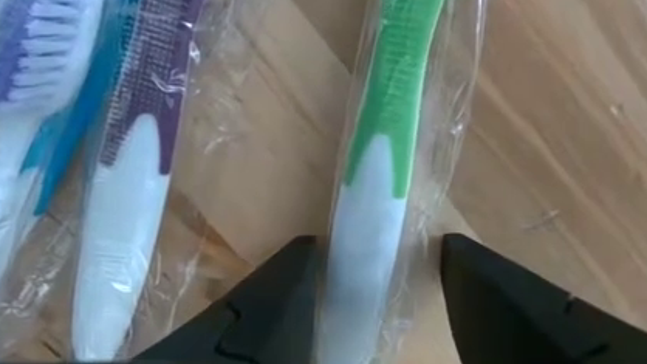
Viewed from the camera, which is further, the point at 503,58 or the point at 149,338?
the point at 149,338

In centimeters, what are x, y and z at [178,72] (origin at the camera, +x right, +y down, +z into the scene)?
(-2.5, -1.9, 8.7)

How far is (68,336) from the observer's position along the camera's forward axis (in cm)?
11.4

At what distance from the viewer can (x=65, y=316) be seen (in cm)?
11.2

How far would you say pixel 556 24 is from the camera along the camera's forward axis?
0.296 feet

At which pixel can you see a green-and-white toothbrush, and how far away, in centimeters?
[381, 151], 8.2 centimeters

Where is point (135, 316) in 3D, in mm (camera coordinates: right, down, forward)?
(-41, 29, 111)

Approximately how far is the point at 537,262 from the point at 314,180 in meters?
0.05

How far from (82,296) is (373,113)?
0.07 m

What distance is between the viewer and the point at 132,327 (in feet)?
0.37

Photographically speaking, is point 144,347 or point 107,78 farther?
point 144,347

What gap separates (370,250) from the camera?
0.290 ft

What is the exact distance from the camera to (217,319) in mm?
68

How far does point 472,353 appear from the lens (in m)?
0.09

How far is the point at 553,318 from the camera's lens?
0.218 feet

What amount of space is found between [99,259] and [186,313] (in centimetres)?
2.4

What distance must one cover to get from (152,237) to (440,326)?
63 millimetres
